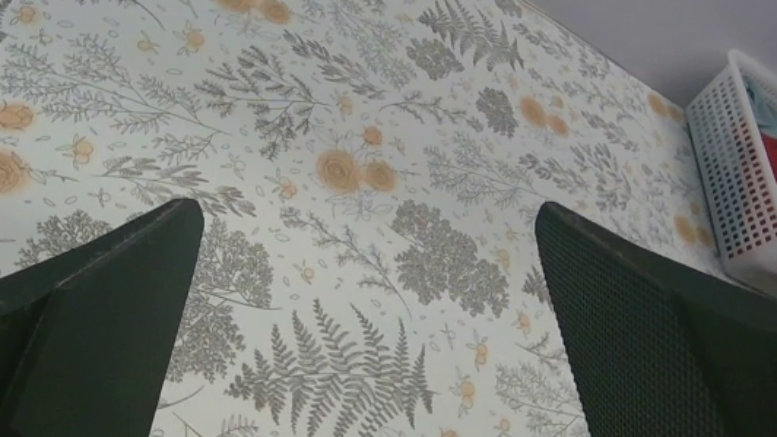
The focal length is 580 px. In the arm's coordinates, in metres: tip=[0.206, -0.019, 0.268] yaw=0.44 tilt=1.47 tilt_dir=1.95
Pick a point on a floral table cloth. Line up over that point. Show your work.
Floral table cloth: pixel (165, 9)
Spot straight below the gripper: (136, 376)
Error right in the picture ≈ -0.038 m, after correcting for the viewing angle (in raw pixels, the point is right of the landing spot)
Error up in the picture ≈ 0.271 m
Picture right, in the arm's axes = (cos(yaw), sin(yaw)) = (cos(0.44), sin(0.44)) = (0.905, 0.426)
Picture up, in the arm's axes = (-sin(yaw), cos(yaw)) = (-0.426, 0.905)
Move = error right × picture right + error up × picture up = -0.038 × (0.905, 0.426) + 0.271 × (-0.426, 0.905) = (-0.150, 0.229) m
Goal = tip + move = (0.206, -0.019) + (-0.150, 0.229) = (0.056, 0.210) m
Length of the move = √((-0.150)² + 0.229²) = 0.274 m
Already lined up (within 0.02 m)? 0.274 ≥ 0.02, so no
